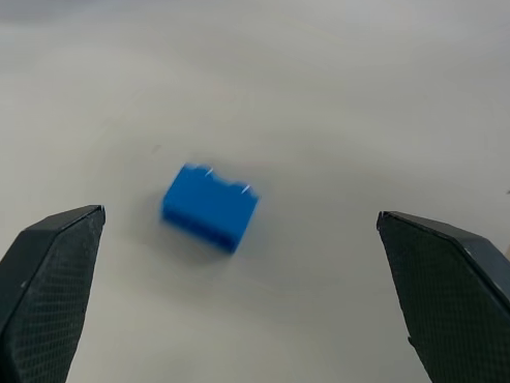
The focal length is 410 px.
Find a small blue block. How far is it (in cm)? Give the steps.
Position in the image: (211, 207)
Opposite edges: (171, 185), (247, 223)
Size in pixels = √((247 - 171)² + (223 - 185)²) = 85 px
Real size ≈ 3.3 cm
Distance from the camera = focal length × real size / size in pixels = 410 × 3.3 / 85 = 15.9 cm
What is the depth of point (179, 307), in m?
0.136
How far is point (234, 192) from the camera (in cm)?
15.4
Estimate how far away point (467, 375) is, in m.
0.067
